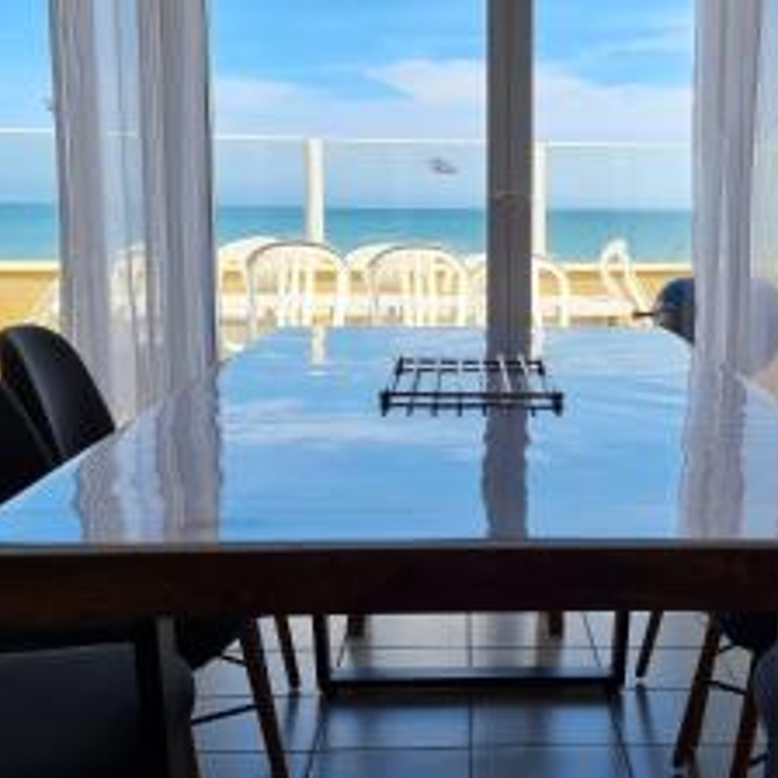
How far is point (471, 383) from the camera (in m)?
2.21
